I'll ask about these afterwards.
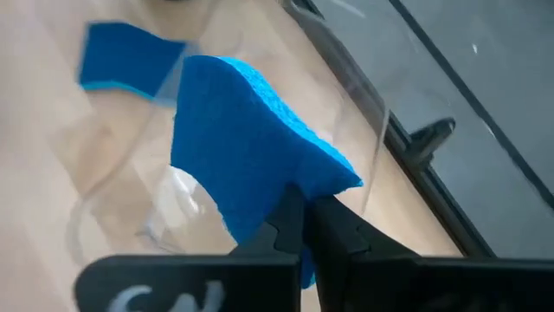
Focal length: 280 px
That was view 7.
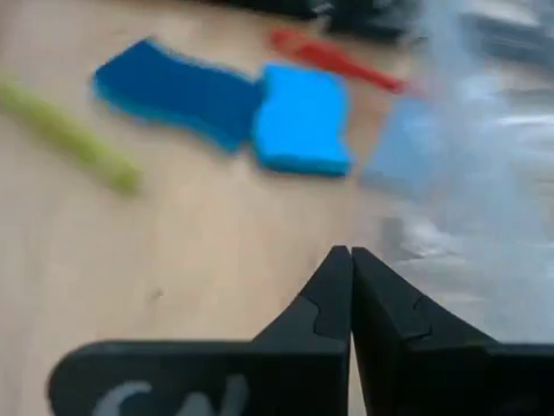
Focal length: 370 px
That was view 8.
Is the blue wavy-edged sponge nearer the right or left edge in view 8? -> left
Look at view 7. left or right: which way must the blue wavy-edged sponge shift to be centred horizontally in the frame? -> right
